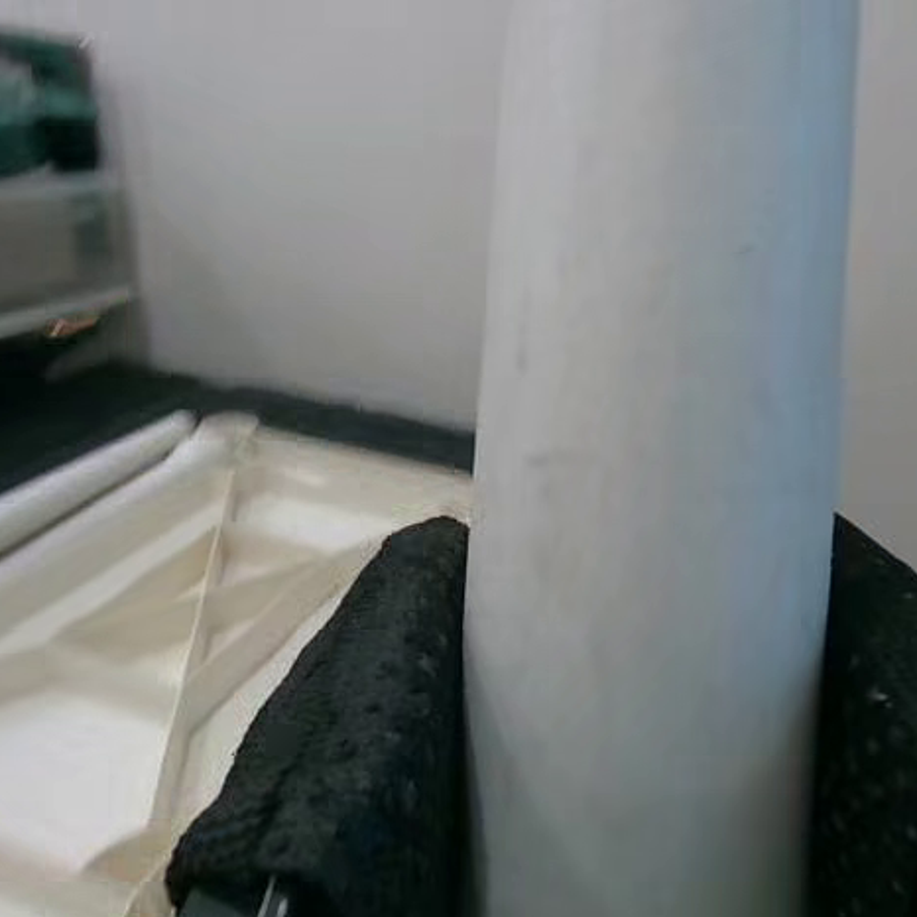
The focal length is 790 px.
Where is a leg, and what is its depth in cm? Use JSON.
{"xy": [658, 475], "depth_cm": 6.2}
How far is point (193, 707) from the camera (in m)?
0.440
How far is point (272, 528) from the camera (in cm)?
64.9
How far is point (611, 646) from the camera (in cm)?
6.2
